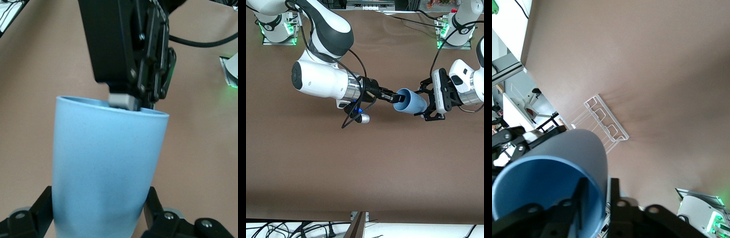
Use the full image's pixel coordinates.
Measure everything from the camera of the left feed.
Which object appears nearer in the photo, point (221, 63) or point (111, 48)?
point (111, 48)

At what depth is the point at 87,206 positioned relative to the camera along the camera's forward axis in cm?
11.2

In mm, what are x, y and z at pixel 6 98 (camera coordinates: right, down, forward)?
(-341, -61, 567)

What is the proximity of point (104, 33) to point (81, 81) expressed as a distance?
0.552 m

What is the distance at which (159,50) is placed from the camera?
17.7 cm

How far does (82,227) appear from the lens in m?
0.117

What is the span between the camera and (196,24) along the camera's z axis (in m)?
1.059

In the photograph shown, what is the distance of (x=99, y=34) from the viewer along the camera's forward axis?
0.133 meters

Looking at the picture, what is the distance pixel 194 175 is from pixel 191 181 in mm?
24

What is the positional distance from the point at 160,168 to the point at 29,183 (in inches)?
13.87

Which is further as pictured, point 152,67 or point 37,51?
point 37,51

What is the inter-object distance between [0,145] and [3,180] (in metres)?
0.097

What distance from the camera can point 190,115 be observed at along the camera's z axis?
0.688m

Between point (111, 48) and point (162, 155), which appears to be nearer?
point (111, 48)

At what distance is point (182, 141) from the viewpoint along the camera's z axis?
0.618 m

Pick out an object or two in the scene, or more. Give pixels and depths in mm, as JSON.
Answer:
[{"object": "cup", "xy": [106, 168], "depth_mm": 105}]

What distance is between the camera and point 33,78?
0.630 meters

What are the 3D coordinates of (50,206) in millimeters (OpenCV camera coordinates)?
(-52, 67, 144)
